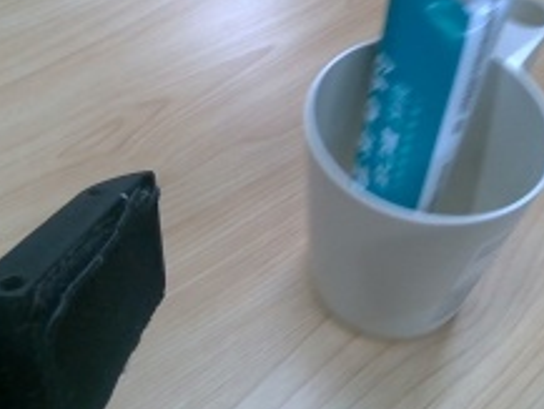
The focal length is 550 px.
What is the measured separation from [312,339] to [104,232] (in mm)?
156

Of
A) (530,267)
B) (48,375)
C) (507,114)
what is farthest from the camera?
(530,267)

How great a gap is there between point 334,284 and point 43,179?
151 millimetres

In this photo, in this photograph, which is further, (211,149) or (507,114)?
(211,149)

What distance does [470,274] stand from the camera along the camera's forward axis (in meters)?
0.17

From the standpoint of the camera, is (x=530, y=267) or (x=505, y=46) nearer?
(x=505, y=46)

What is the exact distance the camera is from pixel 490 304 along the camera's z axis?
0.738 feet

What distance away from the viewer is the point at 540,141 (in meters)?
0.16

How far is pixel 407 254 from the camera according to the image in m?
0.16

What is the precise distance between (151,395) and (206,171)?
4.07 inches

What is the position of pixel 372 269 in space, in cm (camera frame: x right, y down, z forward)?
(3.3, 2.1, 17.6)

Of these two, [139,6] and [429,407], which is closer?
[429,407]

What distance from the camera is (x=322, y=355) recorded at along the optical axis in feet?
0.72

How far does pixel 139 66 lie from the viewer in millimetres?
311

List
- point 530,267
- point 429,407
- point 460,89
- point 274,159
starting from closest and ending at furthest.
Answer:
1. point 460,89
2. point 429,407
3. point 530,267
4. point 274,159

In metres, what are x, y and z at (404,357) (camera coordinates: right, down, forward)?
(0.053, 0.061, 0.216)

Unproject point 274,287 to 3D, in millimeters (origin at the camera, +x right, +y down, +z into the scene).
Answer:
(2, 35, 235)

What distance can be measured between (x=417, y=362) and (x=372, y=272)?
0.06m

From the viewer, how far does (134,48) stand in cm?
31.9

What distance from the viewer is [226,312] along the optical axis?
0.23 metres

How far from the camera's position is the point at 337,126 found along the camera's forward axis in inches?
7.28

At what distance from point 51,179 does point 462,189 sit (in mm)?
188

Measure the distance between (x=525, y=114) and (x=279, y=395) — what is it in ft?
0.44
